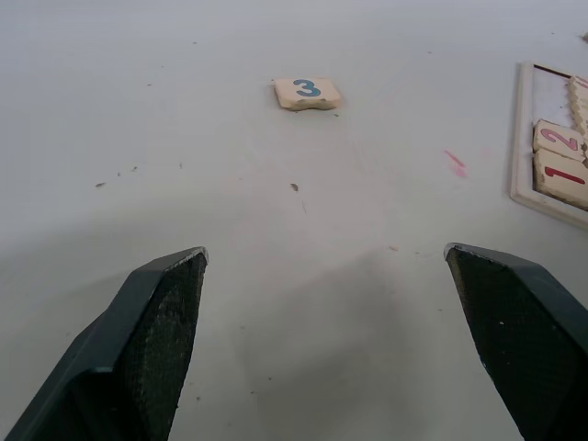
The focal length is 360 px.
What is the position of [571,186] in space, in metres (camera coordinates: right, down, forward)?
(0.141, -0.016, 0.183)

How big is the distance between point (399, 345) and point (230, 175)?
9.7cm

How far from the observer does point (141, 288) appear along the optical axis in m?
0.07

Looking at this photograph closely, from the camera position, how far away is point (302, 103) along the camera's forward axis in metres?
0.20

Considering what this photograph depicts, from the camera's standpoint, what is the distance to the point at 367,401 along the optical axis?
0.10 m

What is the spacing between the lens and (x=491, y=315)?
81mm

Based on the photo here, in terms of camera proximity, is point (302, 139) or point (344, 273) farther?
point (302, 139)

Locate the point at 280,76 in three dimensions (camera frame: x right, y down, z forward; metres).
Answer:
(-0.009, -0.088, 0.224)

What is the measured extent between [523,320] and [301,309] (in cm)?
6.8

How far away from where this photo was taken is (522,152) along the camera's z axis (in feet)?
0.67

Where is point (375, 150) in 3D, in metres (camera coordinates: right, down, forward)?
(0.042, -0.036, 0.189)

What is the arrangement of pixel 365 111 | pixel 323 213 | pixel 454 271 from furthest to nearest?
pixel 365 111, pixel 323 213, pixel 454 271

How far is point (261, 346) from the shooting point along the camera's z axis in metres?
0.11

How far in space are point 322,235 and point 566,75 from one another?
0.946 feet

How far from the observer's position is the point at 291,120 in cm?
19.5

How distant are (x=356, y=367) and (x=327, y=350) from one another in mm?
10

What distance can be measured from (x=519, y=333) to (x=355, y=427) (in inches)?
2.11

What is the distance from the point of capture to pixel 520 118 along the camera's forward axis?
0.23 metres

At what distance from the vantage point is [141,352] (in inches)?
2.40

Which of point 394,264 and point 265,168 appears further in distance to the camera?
point 265,168

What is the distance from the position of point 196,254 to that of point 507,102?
0.822 feet

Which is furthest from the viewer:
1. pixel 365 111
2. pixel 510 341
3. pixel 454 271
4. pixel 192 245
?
pixel 365 111

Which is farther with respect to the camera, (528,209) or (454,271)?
(528,209)
